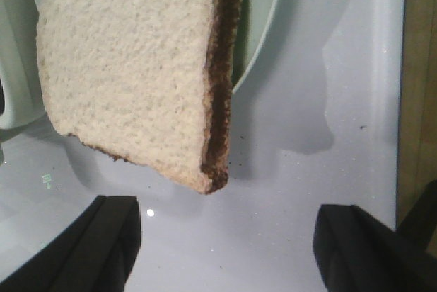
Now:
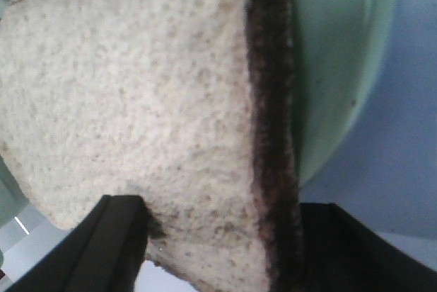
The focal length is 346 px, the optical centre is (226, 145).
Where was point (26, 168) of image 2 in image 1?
[52, 79]
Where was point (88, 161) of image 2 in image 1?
[99, 71]
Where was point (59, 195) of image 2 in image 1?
[70, 103]
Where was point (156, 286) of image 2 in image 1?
hidden
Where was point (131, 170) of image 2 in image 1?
[129, 75]
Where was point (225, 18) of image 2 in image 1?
out of view
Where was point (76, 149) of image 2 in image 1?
[94, 63]
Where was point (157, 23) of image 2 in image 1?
out of view
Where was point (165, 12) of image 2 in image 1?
out of view
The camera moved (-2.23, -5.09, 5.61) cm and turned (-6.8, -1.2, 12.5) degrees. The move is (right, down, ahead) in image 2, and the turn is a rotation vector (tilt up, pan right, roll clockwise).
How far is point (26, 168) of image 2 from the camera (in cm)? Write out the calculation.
Same point in image 1: (52, 79)
Lens distortion: small
With the camera's turn undone = (52, 79) rotated by (6.8, 1.2, -12.5) degrees = (42, 76)
Parallax in y = 76 − 168 = -92 px
Pixels from centre = 76 − 145 = -69 px
Depth = (focal length × move down − pixels from centre × move ahead) / parallax = (346 × (-5.09) − (-69) × 5.61) / (-92) = (-1761.14 − (-387.09)) / (-92) = -1374.05 / (-92) = 14.9 cm
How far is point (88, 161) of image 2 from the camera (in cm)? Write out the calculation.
Same point in image 1: (99, 71)
Lens distortion: small
With the camera's turn undone = (99, 71) rotated by (6.8, 1.2, -12.5) degrees = (86, 57)
Parallax in y = 57 − 161 = -104 px
Pixels from centre = 57 − 145 = -88 px
Depth = (focal length × move down − pixels from centre × move ahead) / parallax = (346 × (-5.09) − (-88) × 5.61) / (-104) = (-1761.14 − (-493.68)) / (-104) = -1267.46 / (-104) = 12.2 cm
